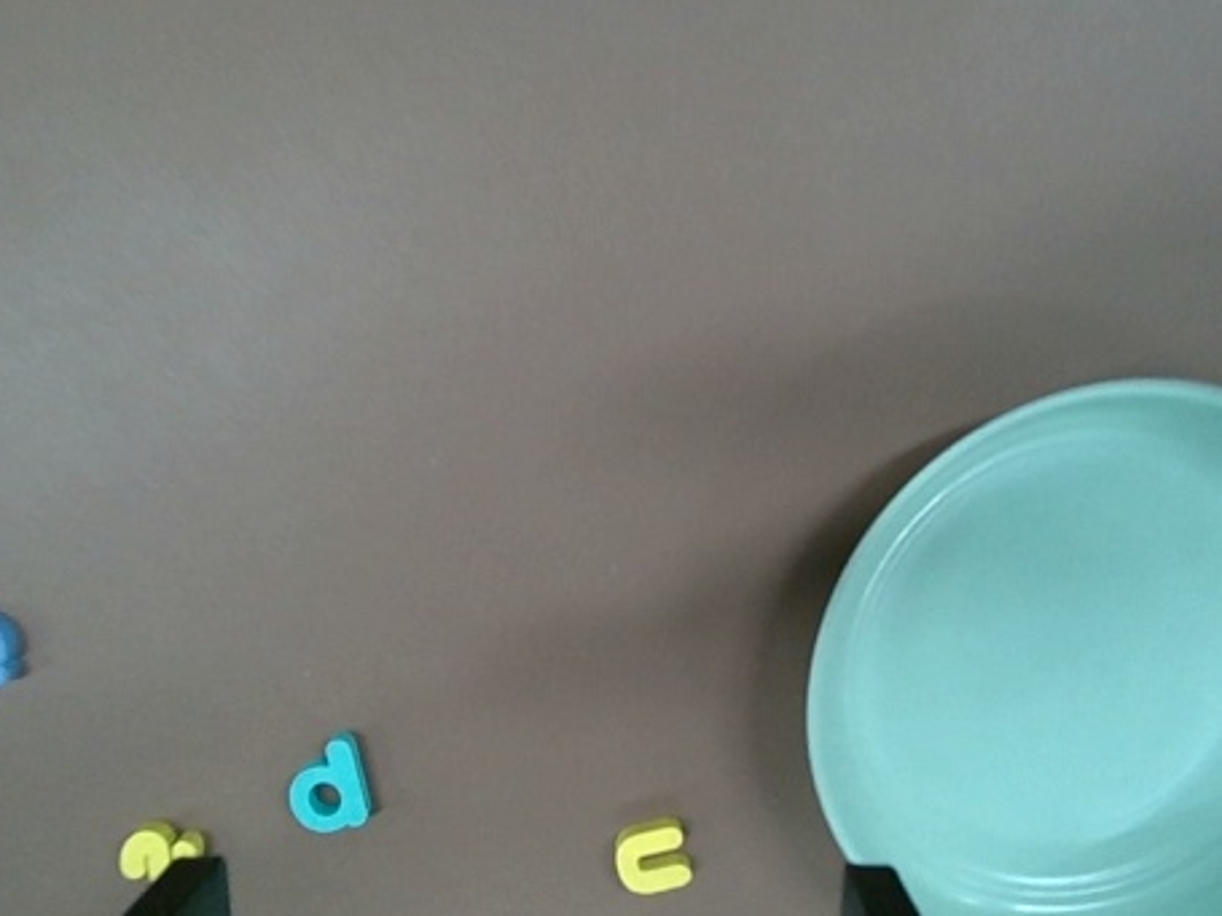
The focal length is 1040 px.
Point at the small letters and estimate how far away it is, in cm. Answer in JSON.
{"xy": [331, 783], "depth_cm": 34.5}
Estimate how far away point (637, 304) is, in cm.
32.5
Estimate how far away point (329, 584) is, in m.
0.339
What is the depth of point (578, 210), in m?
0.319
